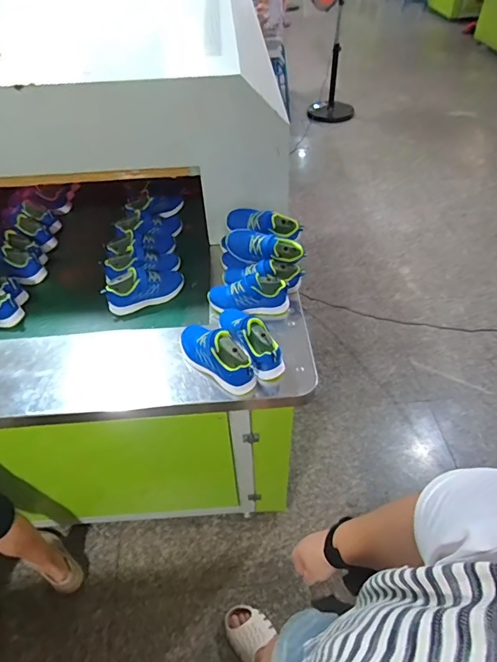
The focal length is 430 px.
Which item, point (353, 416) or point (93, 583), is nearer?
point (93, 583)

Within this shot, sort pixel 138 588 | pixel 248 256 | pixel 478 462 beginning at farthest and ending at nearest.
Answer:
1. pixel 478 462
2. pixel 138 588
3. pixel 248 256

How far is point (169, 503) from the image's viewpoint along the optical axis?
4.620 feet

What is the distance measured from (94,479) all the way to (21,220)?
850mm

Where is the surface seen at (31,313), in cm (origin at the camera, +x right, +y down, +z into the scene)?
(-61.3, -4.8, 123.3)

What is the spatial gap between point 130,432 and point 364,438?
94.8 cm

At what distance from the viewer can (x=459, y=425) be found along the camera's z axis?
66.78 inches

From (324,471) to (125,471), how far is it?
2.398ft

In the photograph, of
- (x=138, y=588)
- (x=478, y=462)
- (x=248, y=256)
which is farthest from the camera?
(x=478, y=462)

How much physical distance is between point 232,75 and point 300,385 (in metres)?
0.788

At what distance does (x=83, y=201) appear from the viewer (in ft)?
5.293

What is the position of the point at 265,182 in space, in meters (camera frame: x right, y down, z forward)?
(0.052, -0.436, 1.278)

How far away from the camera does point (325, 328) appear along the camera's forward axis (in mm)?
2098

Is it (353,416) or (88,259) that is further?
(353,416)

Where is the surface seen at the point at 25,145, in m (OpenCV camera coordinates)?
(-0.644, -0.535, 1.277)

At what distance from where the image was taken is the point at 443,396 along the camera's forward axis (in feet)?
5.977

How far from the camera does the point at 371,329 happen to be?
2.140 meters

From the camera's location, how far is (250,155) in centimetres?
124.3

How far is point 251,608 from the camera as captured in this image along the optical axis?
49.58 inches

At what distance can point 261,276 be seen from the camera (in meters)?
1.128

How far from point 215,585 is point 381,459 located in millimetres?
761

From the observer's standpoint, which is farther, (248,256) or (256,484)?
(256,484)

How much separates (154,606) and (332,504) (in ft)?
2.205
